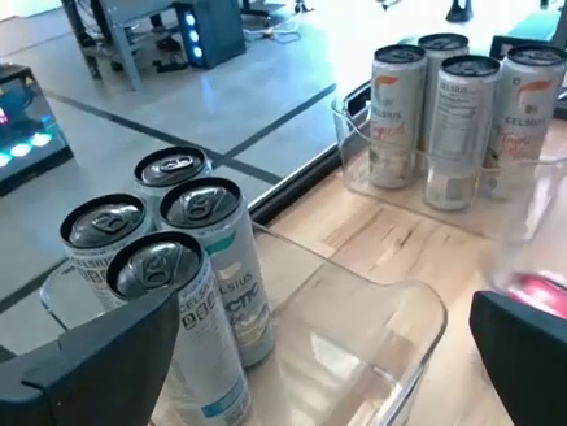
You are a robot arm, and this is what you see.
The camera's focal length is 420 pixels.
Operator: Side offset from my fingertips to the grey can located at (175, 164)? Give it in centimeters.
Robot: I'd say 9.7 centimeters left.
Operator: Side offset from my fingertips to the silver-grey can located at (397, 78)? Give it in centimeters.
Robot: I'd say 10.2 centimeters right.
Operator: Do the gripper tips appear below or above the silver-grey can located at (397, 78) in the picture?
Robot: The gripper tips appear below the silver-grey can located at (397, 78) in the picture.
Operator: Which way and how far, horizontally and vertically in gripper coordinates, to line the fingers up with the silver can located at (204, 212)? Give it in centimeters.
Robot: You'd move 6.5 centimeters left and 2.3 centimeters down.
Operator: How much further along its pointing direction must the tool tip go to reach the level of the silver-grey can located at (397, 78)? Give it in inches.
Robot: Approx. 14.5 inches.
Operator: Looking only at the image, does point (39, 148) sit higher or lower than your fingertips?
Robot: Point (39, 148) is higher in the image.
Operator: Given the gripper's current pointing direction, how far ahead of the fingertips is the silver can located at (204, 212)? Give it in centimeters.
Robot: 16.6 centimeters in the pointing direction.
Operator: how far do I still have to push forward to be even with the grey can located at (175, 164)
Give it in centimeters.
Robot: 22.4 centimeters in the pointing direction.
